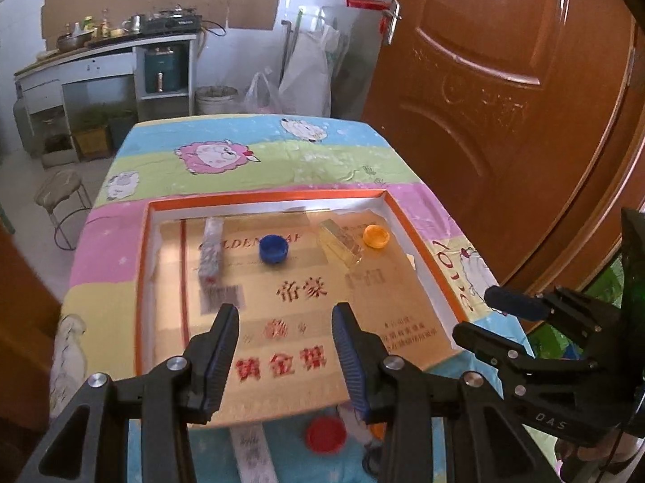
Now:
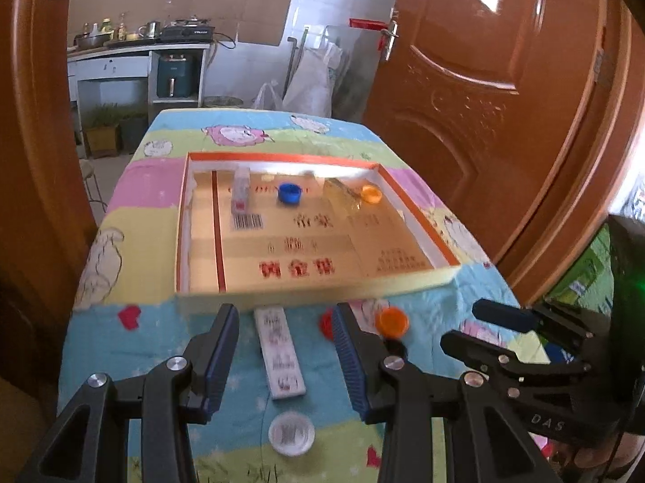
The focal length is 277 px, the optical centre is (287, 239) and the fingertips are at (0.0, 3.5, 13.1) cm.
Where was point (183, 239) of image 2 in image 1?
[145, 331]
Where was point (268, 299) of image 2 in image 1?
[245, 412]
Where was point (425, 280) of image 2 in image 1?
[434, 355]
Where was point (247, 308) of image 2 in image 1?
[223, 424]
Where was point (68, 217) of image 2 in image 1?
[12, 311]
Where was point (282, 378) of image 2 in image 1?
out of view
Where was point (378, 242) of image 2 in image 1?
[382, 309]
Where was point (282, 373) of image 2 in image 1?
out of view
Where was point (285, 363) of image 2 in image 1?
out of view
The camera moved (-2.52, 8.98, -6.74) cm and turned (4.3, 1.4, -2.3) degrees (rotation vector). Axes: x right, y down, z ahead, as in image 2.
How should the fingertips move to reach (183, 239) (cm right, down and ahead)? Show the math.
In image 1: (145, 331)
Lens distortion: too large to triangulate
Depth by eye ≈ 25.2 cm
Right of the camera ≈ -10.0 cm
Down from the camera ≈ 0.0 cm
Offset = (right, down, depth) − fingertips = (-10.0, 0.0, 25.2) − (0.0, 3.5, 13.1) = (-10.0, -3.5, 12.1) cm
Between the fingers? no
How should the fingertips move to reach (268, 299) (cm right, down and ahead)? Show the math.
In image 1: (245, 412)
Lens distortion: too large to triangulate
Depth by eye ≈ 21.6 cm
Right of the camera = (x − centre x) × depth / focal length = (268 − 287) × 21.6 / 277 = -1.5 cm
Down from the camera = (y − centre y) × depth / focal length = (299 − 239) × 21.6 / 277 = 4.7 cm
Offset = (right, down, depth) − fingertips = (-1.5, 4.7, 21.6) − (0.0, 3.5, 13.1) = (-1.5, 1.2, 8.5) cm
Between the fingers? no
